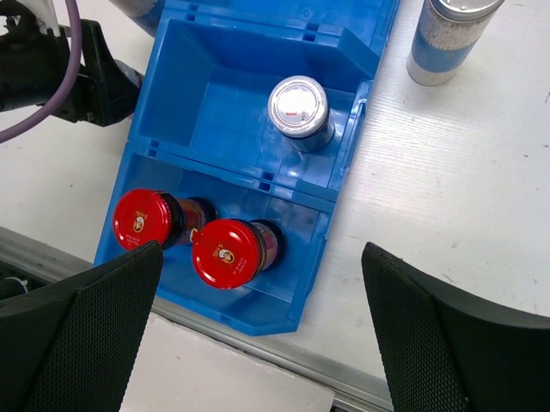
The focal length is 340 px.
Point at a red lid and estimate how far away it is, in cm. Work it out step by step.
Pixel: (226, 246)
Edges: (210, 223), (241, 284)
Apparent size = √((241 - 210)² + (284 - 223)²) = 68 px
Actual size ≈ 6.3 cm
Depth = focal length · actual size / apparent size = 340 · 6.3 / 68 = 31.5 cm
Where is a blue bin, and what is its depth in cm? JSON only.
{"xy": [204, 141], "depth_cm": 47.1}
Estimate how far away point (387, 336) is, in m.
0.114
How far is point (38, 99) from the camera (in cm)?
31.5
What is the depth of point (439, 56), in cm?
32.6
